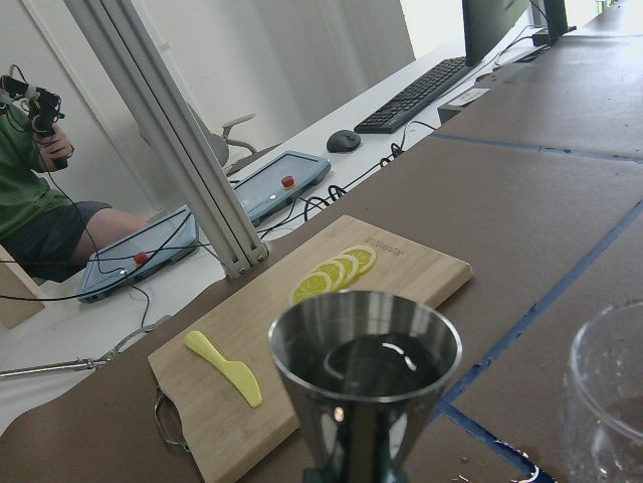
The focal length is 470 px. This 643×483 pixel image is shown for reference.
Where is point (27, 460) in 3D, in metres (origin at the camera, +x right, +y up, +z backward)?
(-0.341, -0.250, -0.537)

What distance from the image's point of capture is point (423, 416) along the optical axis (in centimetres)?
13.8

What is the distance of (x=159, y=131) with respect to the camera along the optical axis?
1.872 ft

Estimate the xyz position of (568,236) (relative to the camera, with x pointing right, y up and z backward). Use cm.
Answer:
(26.0, 0.8, -49.3)

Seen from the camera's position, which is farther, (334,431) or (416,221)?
(416,221)

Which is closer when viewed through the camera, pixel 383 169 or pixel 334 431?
pixel 334 431

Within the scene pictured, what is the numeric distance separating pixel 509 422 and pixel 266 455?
0.209 meters

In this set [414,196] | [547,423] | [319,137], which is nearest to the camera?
[547,423]

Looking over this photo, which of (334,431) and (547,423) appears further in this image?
(547,423)

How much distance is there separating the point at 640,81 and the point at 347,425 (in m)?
0.796

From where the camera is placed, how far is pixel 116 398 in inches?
22.26

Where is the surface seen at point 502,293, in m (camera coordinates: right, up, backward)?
(0.180, -0.049, -0.465)

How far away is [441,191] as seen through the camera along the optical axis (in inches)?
26.11

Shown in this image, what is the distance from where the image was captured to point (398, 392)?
161 millimetres

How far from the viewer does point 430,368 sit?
0.159 m

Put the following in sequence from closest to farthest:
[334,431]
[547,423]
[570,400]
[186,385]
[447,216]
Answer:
[334,431] → [570,400] → [547,423] → [186,385] → [447,216]

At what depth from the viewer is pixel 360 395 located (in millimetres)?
165

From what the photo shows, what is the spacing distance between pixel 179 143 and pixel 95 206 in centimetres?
106.0

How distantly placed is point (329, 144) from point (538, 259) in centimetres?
82.3

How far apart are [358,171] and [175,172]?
1.825 ft

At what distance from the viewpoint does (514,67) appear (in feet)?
3.493

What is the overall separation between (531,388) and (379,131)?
3.081ft

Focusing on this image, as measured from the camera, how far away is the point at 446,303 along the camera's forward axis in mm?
483
